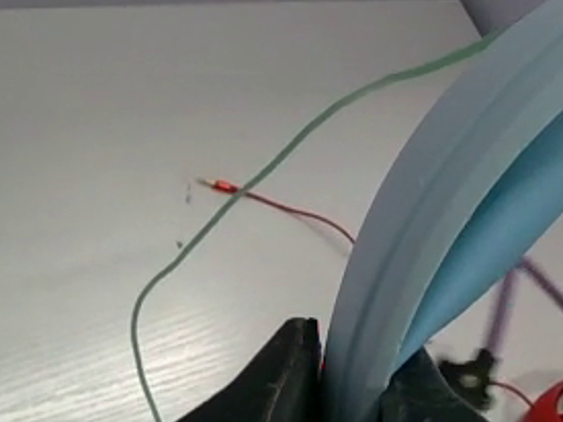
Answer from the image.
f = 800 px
Question: the depth at the point at (373, 384), in centimetres? Digits only.
Answer: 11.1

Question: I'd like the distance from the camera to the point at (406, 275). Answer in centimetres. Digits only.
Answer: 11.0

Question: I need to know which is nearer the camera, the point at (330, 380) or the point at (177, 259).
Answer: point at (330, 380)

